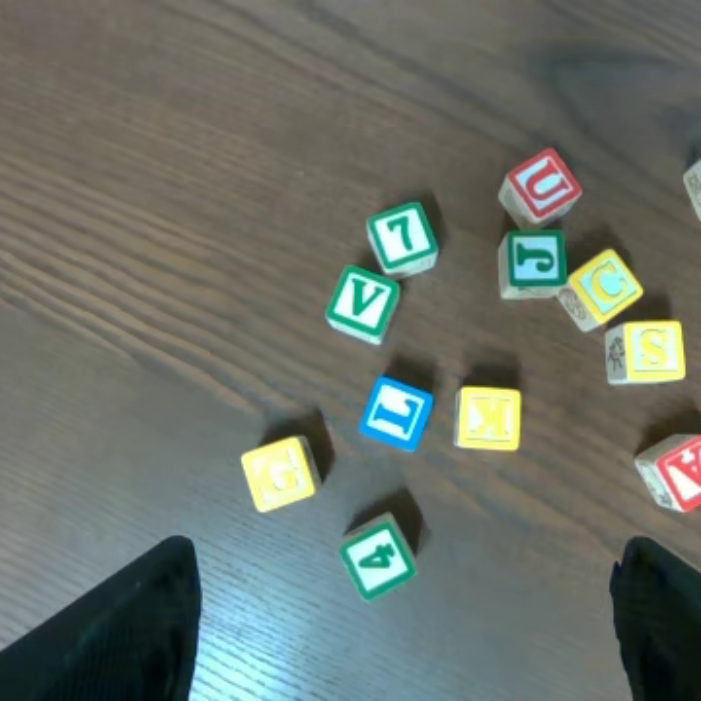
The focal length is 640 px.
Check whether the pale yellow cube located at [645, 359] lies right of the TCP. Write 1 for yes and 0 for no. 1
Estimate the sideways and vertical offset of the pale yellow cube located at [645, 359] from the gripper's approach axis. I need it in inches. right 4.9 in and down 2.9 in
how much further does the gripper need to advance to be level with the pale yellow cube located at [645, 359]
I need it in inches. 8.5 in
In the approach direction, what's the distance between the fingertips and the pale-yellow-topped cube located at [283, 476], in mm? 181 mm
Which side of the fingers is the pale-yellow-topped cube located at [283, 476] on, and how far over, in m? left 0.058 m
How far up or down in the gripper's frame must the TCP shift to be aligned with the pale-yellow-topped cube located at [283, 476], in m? down 0.120 m
